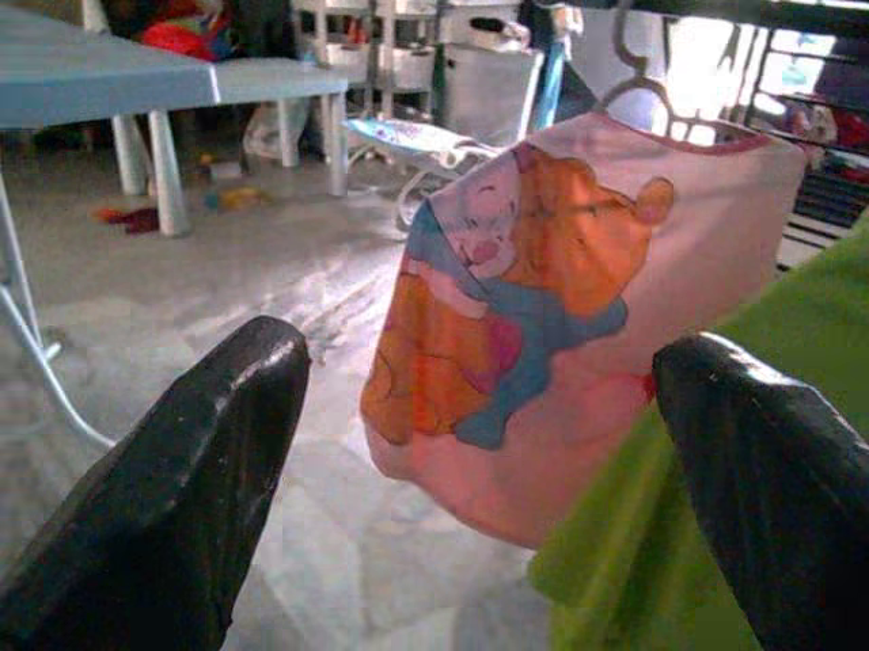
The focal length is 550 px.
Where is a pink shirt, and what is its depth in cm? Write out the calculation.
Pixel: (570, 311)
Opposite edges: (392, 476), (683, 142)
Size in the image = √((683 − 392)² + (476 − 142)²) = 443 px
True size ≈ 43.7 cm
Depth = focal length × true size ÷ size in the image = 550 × 43.7 ÷ 443 = 54.3 cm
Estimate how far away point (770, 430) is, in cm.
7.0
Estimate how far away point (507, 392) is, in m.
0.551
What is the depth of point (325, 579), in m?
0.878
